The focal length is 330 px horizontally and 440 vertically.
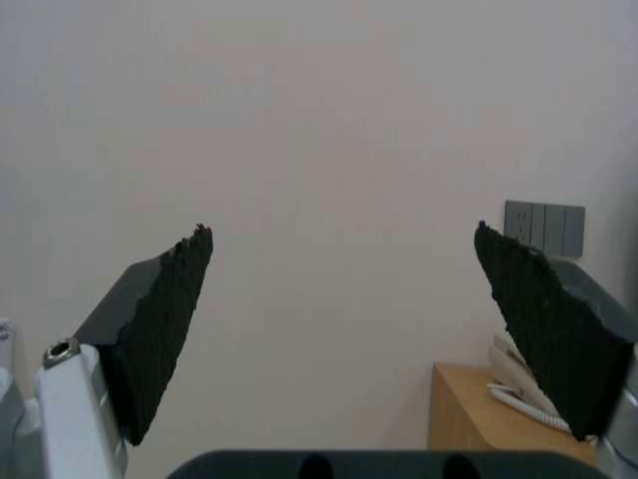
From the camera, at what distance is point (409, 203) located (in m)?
0.763

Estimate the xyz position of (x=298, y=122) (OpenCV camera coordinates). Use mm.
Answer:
(-53, -214, 782)

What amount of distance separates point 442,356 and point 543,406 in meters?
0.251

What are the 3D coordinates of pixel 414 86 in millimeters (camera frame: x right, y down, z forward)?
(220, -270, 758)

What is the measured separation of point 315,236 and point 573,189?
1.953ft

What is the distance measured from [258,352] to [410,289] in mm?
385

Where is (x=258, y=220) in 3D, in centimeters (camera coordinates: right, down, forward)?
(-15.2, -3.7, 79.3)

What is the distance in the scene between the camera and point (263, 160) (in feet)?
2.592

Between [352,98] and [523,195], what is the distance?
16.88 inches

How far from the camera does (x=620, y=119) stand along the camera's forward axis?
28.41 inches

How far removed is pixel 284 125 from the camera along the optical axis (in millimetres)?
784

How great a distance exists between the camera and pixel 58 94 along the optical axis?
0.832m

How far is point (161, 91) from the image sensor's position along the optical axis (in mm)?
808

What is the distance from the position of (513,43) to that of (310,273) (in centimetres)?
61.5

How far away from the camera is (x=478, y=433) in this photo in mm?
487

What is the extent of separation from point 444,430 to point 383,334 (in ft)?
0.653

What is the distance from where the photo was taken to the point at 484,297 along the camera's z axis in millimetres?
750

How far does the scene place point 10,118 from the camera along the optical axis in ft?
2.769
